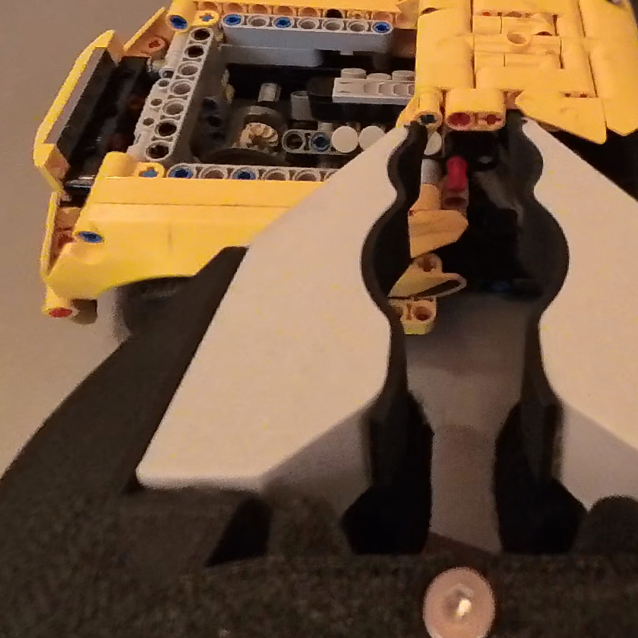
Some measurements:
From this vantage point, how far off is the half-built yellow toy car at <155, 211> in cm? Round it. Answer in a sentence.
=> The camera's distance to the half-built yellow toy car at <155, 211> comes out to 16 centimeters.
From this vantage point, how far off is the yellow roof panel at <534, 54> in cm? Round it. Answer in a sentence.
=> The camera's distance to the yellow roof panel at <534, 54> comes out to 14 centimeters.
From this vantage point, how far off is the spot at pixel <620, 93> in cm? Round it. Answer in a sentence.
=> The camera's distance to the spot at pixel <620, 93> comes out to 14 centimeters.
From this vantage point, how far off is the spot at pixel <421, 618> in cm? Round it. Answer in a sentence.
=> The camera's distance to the spot at pixel <421, 618> comes out to 6 centimeters.
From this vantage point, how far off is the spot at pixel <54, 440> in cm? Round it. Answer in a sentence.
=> The camera's distance to the spot at pixel <54, 440> comes out to 8 centimeters.
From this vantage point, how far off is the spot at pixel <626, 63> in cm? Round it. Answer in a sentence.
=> The camera's distance to the spot at pixel <626, 63> comes out to 14 centimeters.
